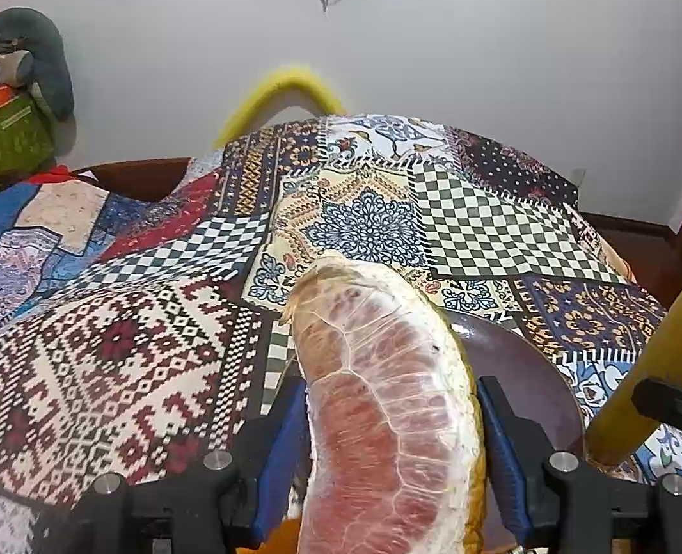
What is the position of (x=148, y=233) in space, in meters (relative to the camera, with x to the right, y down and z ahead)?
(-0.240, -0.054, 0.445)

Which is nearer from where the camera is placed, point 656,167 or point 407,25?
point 407,25

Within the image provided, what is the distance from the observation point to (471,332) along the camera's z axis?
28.2 cm

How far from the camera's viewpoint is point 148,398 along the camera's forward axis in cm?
21.2

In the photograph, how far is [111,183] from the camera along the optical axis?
764mm

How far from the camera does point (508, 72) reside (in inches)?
48.10

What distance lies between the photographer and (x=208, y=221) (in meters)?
0.436

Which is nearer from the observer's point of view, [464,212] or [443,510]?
[443,510]

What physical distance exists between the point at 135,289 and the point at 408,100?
1.260 meters

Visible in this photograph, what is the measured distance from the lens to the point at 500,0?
3.417ft

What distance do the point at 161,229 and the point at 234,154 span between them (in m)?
0.207

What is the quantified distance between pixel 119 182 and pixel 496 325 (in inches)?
32.33

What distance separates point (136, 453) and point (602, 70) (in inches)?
70.90

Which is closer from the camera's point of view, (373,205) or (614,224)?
(373,205)

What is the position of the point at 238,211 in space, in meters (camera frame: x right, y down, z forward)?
(-0.126, -0.079, 0.465)

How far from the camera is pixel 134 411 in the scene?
20.4 centimetres

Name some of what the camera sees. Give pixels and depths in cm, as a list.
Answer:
- pomelo wedge (393, 450): 8.8 cm
- patchwork cloth (150, 360): 23.3 cm
- dark purple plate (527, 379): 24.7 cm

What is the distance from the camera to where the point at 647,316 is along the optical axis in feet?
1.049
